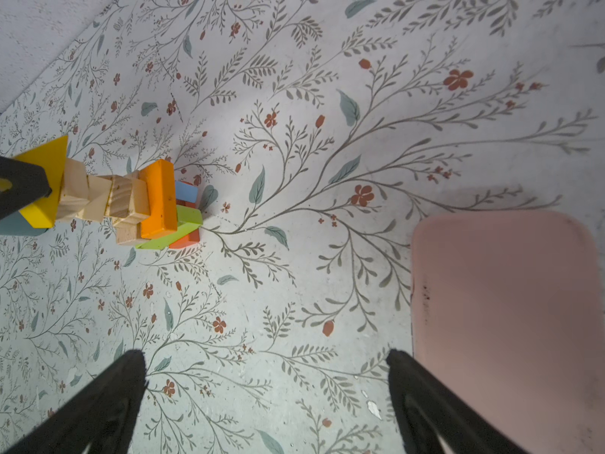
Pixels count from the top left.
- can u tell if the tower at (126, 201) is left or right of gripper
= left
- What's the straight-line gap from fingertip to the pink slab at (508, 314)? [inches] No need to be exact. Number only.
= 5
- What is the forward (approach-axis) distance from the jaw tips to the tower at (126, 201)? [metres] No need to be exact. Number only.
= 0.12
